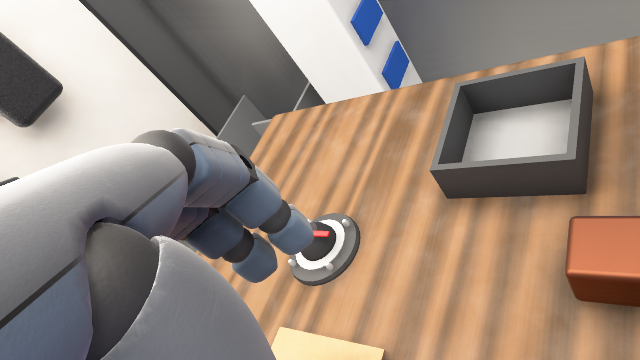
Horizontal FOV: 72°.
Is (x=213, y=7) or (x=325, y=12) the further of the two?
(x=213, y=7)

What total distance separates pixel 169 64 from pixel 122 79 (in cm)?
29.7

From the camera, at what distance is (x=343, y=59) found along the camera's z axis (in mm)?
1360

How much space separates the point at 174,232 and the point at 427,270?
39.1 cm

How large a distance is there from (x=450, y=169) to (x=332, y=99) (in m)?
1.079

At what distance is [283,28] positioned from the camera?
134.7 centimetres

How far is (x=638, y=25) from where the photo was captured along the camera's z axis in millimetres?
1276

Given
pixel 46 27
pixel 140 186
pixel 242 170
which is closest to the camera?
pixel 140 186

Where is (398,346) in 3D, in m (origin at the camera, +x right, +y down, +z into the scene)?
(0.080, 0.169, 0.450)

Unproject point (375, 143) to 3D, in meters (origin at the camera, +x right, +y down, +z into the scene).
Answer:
(0.085, -0.056, 0.680)

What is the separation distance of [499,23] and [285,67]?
90.6 centimetres

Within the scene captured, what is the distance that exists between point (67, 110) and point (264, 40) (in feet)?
2.653

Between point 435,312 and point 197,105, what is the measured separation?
1897mm

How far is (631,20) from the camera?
4.175 feet

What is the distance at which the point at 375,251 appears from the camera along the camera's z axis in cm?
54.5

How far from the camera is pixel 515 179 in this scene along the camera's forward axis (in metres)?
0.461

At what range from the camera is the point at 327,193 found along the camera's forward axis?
66.8 centimetres

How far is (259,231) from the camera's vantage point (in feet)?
2.303

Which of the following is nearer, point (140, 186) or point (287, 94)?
point (140, 186)

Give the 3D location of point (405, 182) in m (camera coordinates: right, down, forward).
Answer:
(0.114, 0.003, 0.591)

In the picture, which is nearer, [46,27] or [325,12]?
[325,12]

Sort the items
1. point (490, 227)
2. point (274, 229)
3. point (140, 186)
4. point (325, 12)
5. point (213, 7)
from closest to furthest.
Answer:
point (140, 186), point (274, 229), point (490, 227), point (325, 12), point (213, 7)

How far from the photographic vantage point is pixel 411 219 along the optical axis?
54.5cm
